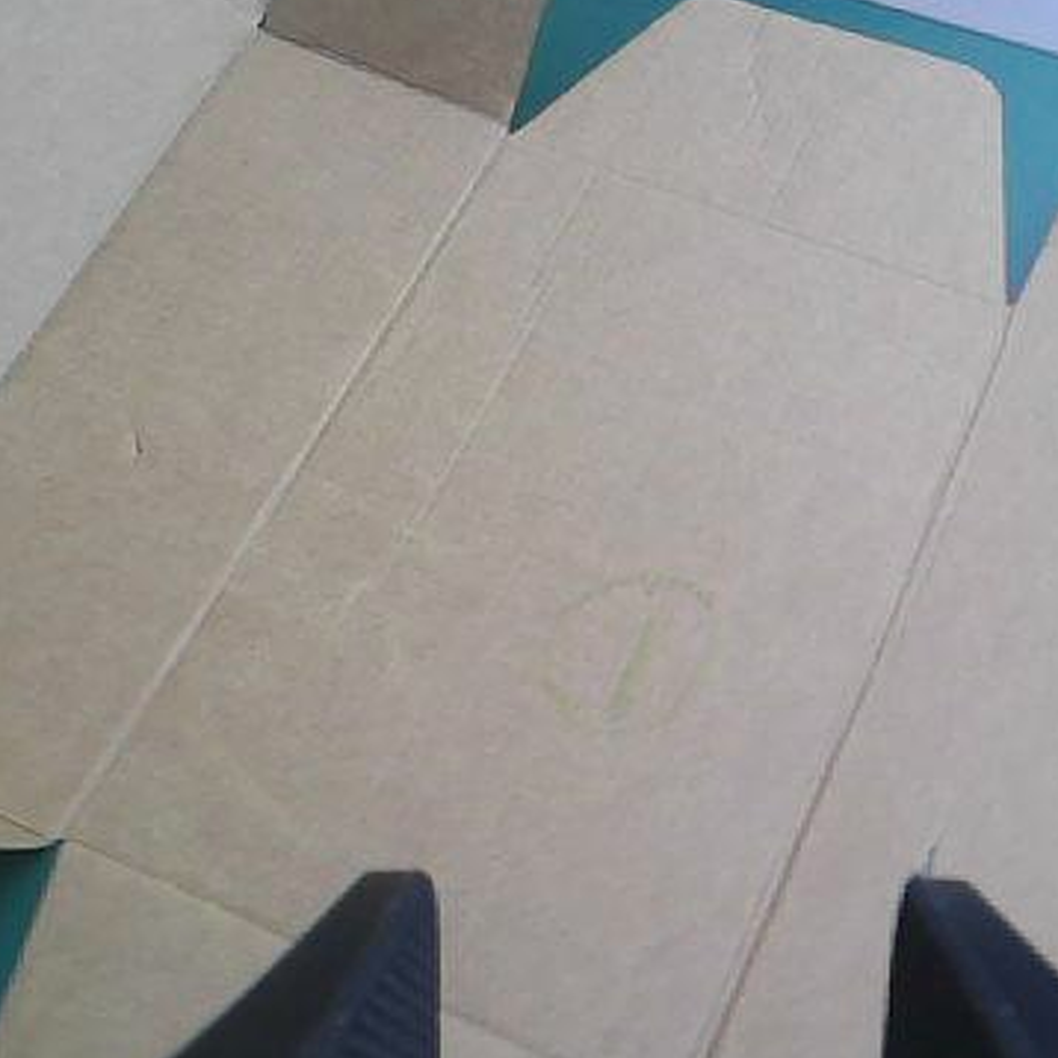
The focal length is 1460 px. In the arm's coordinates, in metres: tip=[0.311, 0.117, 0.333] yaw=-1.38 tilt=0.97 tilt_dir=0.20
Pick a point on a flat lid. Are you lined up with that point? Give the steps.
Flat lid: pixel (592, 545)
Spot straight below the gripper: below the picture
Error right in the picture ~ -0.022 m
Error up in the picture ~ 0.220 m
Picture right, in the arm's axes = (cos(yaw), sin(yaw)) = (cos(-1.38), sin(-1.38)) = (0.190, -0.982)
Picture up, in the arm's axes = (-sin(yaw), cos(yaw)) = (0.982, 0.190)
Move = error right * picture right + error up * picture up = -0.022 * (0.190, -0.982) + 0.220 * (0.982, 0.190) = (0.212, 0.063) m
Target = tip + move = (0.311, 0.117) + (0.212, 0.063) = (0.523, 0.180) m
Distance to move = sqrt(0.212**2 + 0.063**2) = 0.221 m
Lined up (within 0.02 m)? 0.221 >= 0.02, so no
